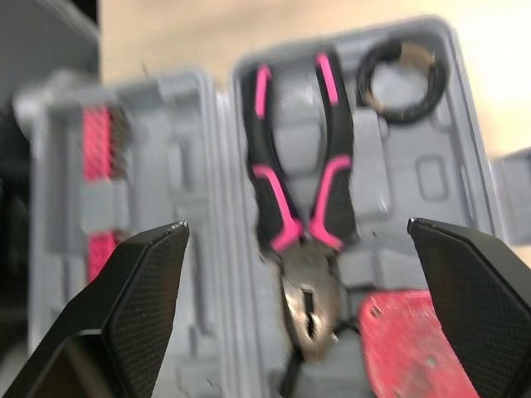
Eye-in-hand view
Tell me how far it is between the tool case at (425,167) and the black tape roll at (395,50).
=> 6.5 centimeters
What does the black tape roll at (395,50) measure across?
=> 4.5 centimeters
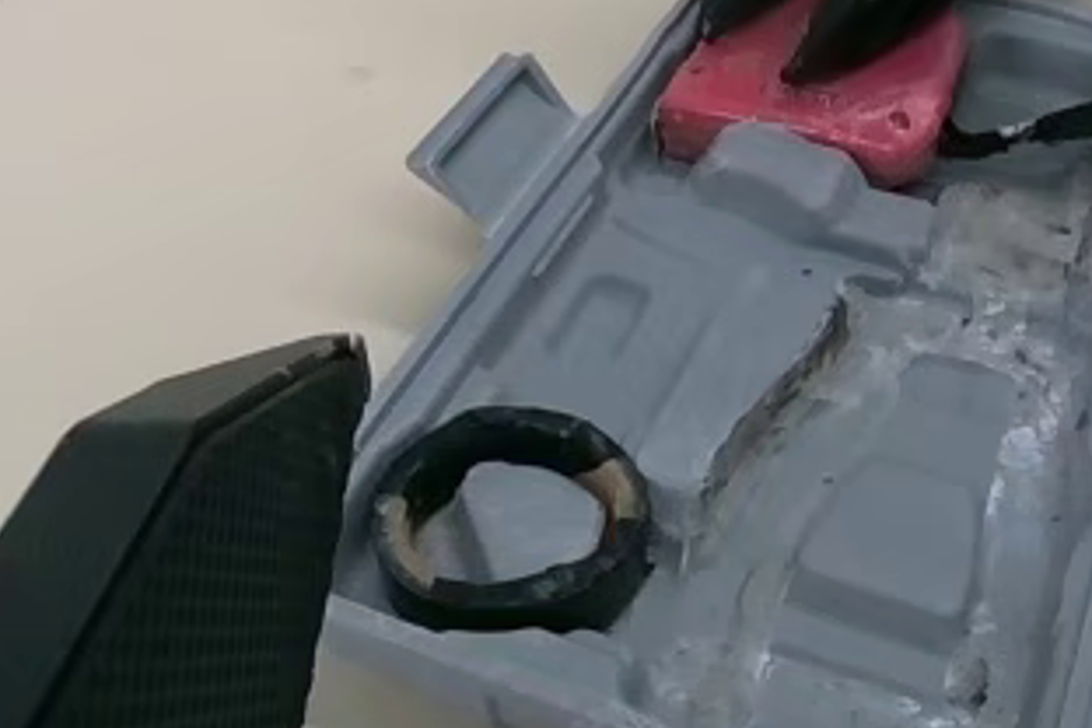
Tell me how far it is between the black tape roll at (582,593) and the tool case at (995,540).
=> 6.6 centimeters
